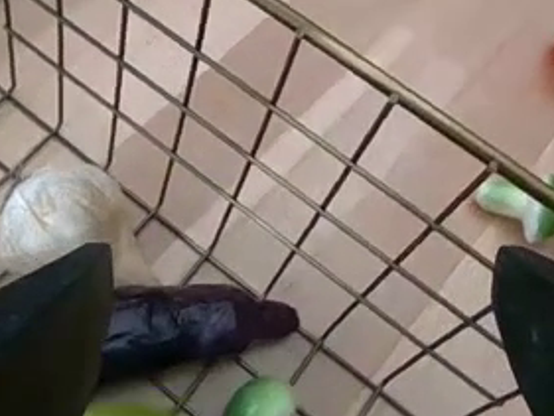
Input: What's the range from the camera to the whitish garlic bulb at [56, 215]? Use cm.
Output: about 21.7 centimetres
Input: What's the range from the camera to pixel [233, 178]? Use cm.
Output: about 27.9 centimetres
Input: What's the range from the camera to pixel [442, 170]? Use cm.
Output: about 29.4 centimetres
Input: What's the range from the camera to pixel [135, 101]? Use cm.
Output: about 28.6 centimetres
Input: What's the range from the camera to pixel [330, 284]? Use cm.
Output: about 26.8 centimetres
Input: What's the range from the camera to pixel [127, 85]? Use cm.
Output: about 28.8 centimetres
